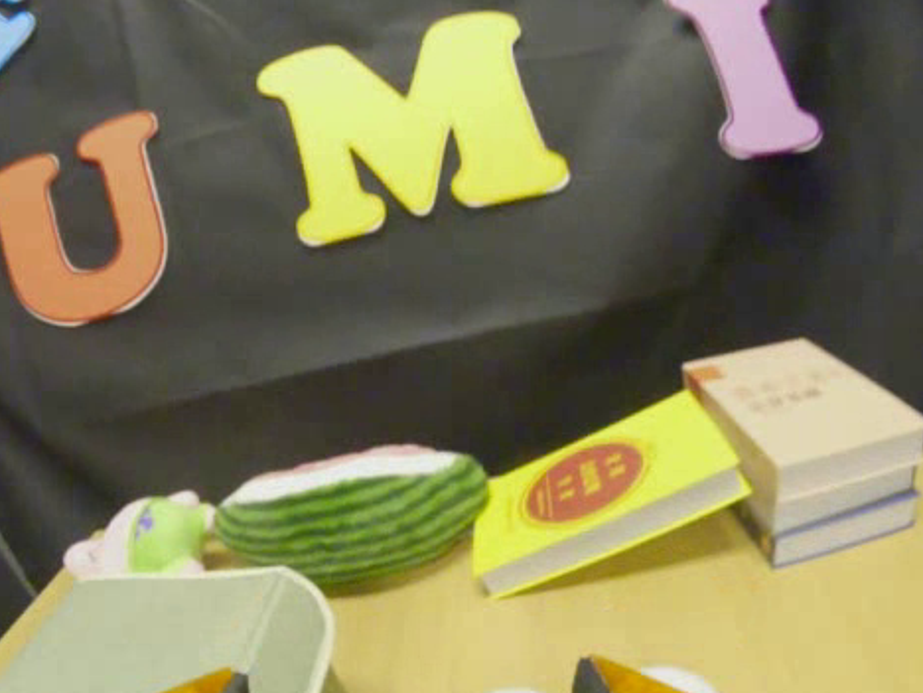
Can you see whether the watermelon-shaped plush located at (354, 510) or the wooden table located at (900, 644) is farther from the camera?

the watermelon-shaped plush

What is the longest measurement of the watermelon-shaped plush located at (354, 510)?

292 mm

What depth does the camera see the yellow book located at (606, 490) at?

592 mm

